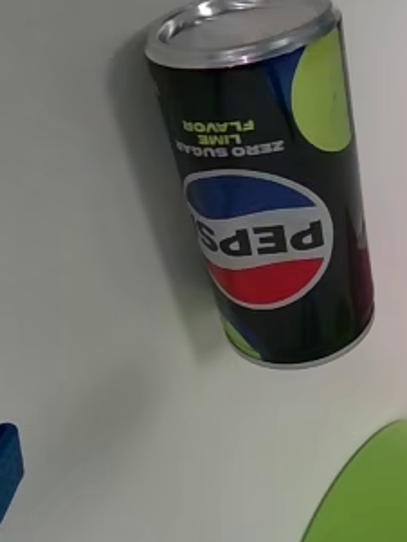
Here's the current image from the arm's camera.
pixel (170,51)–pixel (249,467) distance (millimetres) ... 184
camera range to pixel (170,51) (millimetres) ... 176
lens-to-pixel (379,281) distance (millimetres) ... 334
further back: pixel (249,467) or pixel (31,276) ... pixel (249,467)
depth to pixel (213,274) (millimetres) ... 214
pixel (317,278) depth (millimetres) ... 202
camera depth of pixel (316,17) (millimetres) ... 171
straight-line distance pixel (316,17) to pixel (379,281) (millimetres) ... 185
